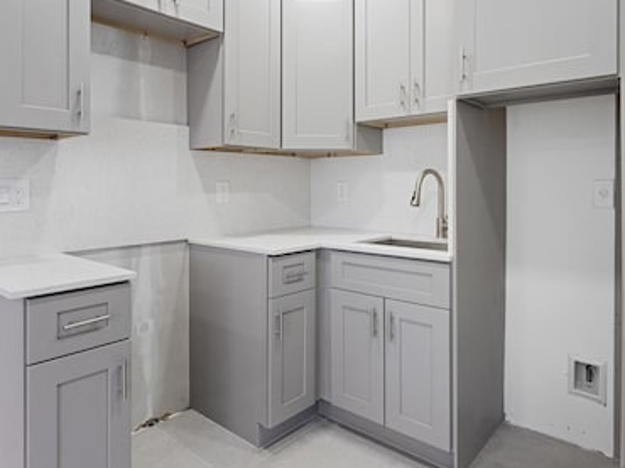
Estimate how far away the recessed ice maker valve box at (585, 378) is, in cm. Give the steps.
Edge pixels: (570, 358), (605, 405)
Actual span: about 27.2 cm
Span in the image = sqrt((605 - 570)^2 + (405 - 358)^2) = 59 px
Focal length: about 470 px
Depth = focal length * actual span / span in the image = 470 * 27.2 / 59 = 216.7 cm
